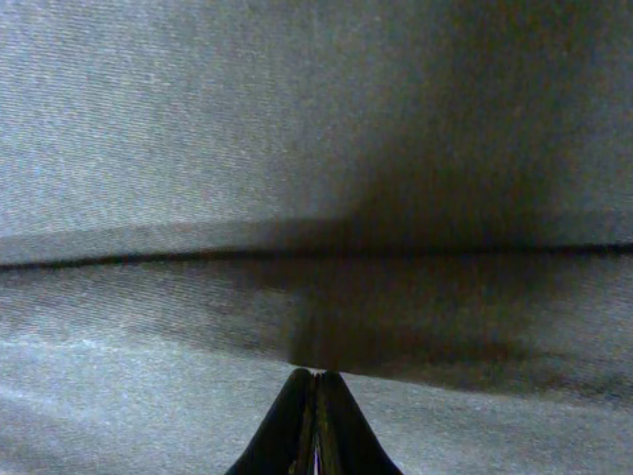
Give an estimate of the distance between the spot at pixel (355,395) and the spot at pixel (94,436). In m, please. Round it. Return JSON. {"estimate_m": 0.10}
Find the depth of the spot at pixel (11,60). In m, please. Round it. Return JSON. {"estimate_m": 0.09}
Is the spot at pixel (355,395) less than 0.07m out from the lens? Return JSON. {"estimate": false}
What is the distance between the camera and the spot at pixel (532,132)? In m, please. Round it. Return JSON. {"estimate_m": 0.07}
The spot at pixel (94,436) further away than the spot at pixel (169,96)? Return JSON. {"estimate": true}
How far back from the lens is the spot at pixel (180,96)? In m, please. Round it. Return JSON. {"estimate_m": 0.08}
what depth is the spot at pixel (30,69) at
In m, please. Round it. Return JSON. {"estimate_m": 0.09}
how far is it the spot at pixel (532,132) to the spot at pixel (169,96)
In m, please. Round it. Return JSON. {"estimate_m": 0.07}
